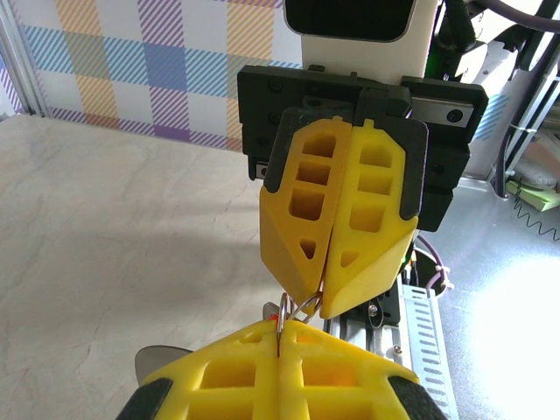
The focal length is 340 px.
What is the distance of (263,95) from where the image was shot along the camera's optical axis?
0.144 meters

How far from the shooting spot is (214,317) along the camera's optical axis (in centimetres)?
39.6

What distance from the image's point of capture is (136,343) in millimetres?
363

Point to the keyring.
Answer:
(304, 304)

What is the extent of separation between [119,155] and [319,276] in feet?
2.109

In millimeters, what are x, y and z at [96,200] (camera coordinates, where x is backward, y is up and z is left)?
(-540, 16, 282)

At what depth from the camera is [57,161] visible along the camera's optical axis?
615 millimetres

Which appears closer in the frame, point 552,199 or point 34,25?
point 552,199

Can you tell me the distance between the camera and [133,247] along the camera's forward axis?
0.469 meters

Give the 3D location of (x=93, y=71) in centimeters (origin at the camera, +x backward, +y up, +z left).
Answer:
(-74.5, 30.6, 39.8)

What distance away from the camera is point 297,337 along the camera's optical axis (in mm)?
81

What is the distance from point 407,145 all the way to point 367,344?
0.326m

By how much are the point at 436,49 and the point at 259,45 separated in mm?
492

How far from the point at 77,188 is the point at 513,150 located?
2.522 ft

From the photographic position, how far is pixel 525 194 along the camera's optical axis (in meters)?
0.624

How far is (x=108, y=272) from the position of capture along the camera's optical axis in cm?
43.2

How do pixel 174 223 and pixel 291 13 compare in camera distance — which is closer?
pixel 291 13

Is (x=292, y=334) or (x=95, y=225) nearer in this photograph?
(x=292, y=334)
